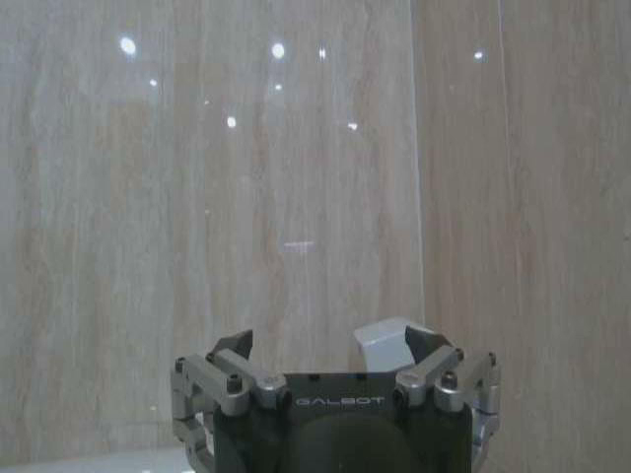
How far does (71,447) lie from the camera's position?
1.664 feet

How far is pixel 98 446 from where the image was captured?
1.679 feet

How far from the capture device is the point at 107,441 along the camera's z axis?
1.687 ft
